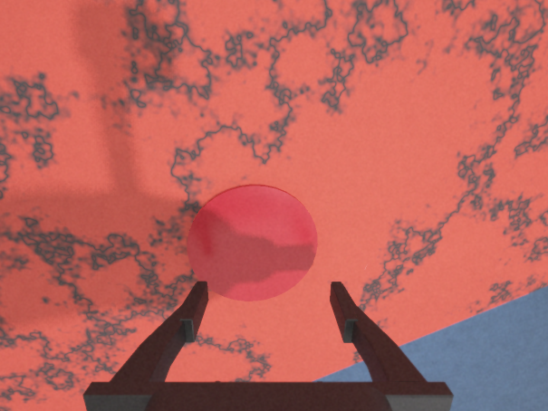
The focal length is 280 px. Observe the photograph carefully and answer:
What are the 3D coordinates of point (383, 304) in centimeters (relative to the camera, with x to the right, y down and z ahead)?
(8.9, 8.0, 22.5)

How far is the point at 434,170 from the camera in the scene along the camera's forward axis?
188 mm

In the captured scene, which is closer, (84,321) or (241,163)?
(241,163)

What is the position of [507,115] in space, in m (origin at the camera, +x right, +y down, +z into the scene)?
(0.152, -0.059, 0.181)

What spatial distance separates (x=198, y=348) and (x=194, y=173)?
0.141 meters

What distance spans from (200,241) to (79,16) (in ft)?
0.434

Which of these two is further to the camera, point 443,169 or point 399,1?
point 443,169

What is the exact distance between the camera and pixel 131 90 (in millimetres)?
147

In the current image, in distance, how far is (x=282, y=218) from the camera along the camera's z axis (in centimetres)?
18.1

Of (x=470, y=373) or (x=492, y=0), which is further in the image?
(x=470, y=373)

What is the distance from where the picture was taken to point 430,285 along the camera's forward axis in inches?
8.84

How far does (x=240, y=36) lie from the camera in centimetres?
14.5

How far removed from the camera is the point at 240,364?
228mm

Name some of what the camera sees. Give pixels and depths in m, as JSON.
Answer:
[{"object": "coaster", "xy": [252, 243], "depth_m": 0.185}]

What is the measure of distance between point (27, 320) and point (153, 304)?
0.274 ft

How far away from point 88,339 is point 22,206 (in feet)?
0.346

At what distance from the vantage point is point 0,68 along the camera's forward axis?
0.135m

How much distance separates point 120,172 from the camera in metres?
0.161
